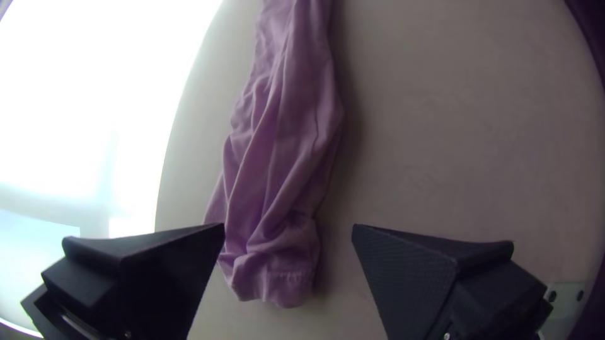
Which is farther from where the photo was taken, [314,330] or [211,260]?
[314,330]

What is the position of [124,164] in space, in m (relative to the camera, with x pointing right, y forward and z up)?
(-0.482, 0.512, 0.028)

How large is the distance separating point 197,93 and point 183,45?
0.37 metres

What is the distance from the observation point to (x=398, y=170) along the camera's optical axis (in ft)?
0.42

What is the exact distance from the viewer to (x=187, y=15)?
560mm

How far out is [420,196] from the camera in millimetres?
115

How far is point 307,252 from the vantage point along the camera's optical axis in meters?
0.15

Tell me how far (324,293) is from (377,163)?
0.10 meters

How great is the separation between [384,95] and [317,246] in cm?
12.2

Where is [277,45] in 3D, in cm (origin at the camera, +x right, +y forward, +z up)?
(-1.1, 21.6, 14.7)

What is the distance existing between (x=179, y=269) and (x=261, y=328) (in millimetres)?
170

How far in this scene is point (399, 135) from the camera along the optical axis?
0.427 feet

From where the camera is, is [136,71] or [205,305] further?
[136,71]

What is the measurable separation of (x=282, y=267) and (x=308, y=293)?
28 mm

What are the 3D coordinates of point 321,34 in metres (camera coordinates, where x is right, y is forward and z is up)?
(0.032, 0.172, 0.132)

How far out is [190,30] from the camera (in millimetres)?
581

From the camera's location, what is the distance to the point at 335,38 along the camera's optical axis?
0.18 m

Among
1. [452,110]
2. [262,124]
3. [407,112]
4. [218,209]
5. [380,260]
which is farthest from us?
[218,209]

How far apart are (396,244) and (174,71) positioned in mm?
743

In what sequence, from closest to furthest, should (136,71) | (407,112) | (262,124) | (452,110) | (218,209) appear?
(452,110)
(407,112)
(262,124)
(218,209)
(136,71)

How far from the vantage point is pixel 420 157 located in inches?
4.64

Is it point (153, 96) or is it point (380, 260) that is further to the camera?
point (153, 96)

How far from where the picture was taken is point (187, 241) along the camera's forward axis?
71mm
